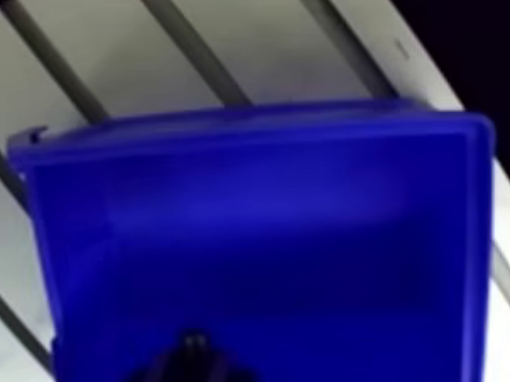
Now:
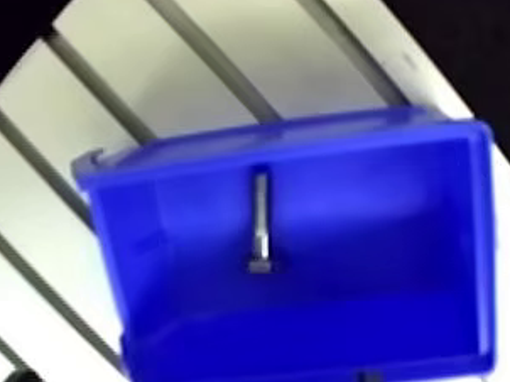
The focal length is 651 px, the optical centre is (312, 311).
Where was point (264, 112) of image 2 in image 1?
[232, 96]
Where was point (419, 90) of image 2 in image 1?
[408, 80]
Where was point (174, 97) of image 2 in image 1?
[133, 72]
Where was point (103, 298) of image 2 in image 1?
[38, 292]
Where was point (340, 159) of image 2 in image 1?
[314, 154]
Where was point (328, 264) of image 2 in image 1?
[293, 272]
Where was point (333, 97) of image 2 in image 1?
[312, 83]
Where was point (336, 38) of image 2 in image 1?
[320, 17]
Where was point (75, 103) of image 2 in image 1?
[24, 75]
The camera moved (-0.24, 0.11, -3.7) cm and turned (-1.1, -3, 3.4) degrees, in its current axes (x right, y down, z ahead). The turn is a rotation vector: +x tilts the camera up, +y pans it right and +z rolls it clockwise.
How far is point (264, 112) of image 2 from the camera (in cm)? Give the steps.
Same point in image 1: (232, 96)
Lens distortion: too large to triangulate
Estimated depth ≈ 28.9 cm
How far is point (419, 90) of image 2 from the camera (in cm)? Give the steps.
Same point in image 1: (408, 80)
Lens distortion: too large to triangulate
Estimated depth ≈ 28.0 cm
